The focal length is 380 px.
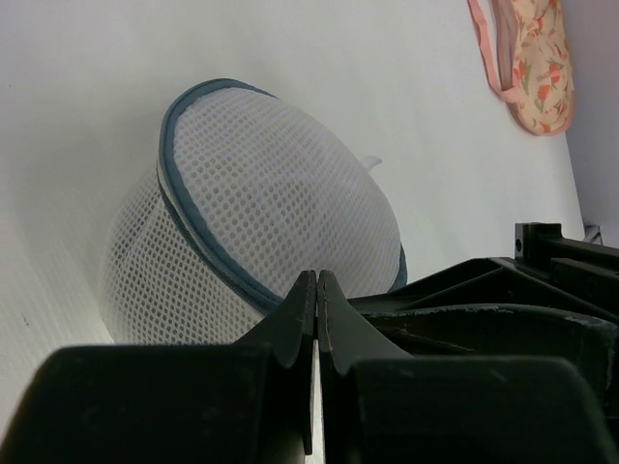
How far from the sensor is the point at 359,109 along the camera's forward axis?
386 millimetres

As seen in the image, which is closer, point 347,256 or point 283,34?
point 347,256

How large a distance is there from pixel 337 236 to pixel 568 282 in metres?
0.096

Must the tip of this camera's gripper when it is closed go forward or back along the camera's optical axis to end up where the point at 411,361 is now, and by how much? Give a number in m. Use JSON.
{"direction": "back", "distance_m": 0.116}

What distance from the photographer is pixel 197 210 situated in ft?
0.511

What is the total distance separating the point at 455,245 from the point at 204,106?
375mm

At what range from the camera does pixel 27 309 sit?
240mm

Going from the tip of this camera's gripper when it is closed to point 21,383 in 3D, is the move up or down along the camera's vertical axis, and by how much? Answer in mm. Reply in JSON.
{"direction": "down", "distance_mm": 77}

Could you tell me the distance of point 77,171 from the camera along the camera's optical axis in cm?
25.4

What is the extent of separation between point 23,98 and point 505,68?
547 millimetres

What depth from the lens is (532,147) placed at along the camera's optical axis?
0.568 meters

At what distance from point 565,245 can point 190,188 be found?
0.512ft

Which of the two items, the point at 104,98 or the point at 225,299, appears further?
the point at 104,98

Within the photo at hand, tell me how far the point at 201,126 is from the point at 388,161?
0.270 metres

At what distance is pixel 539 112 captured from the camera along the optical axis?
0.544 metres

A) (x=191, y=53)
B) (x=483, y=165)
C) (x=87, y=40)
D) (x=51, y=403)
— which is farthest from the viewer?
(x=483, y=165)

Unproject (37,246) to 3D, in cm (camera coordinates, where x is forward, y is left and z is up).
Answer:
(24.2, 18.0, -0.9)

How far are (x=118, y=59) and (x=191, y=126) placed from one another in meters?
0.147

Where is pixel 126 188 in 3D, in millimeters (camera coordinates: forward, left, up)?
(270, 135, 31)

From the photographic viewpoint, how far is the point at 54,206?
9.72 inches

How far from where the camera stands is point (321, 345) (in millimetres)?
78

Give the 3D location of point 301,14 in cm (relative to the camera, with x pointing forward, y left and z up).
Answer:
(34.8, 1.2, 20.3)

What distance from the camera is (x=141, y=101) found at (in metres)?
0.275

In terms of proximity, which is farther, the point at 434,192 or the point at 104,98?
the point at 434,192

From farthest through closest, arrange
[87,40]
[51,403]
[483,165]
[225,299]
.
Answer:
[483,165]
[87,40]
[225,299]
[51,403]

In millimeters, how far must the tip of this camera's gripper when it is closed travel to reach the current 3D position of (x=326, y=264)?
29

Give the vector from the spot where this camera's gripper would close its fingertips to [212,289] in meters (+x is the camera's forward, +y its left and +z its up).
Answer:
(0.013, 0.045, -0.005)
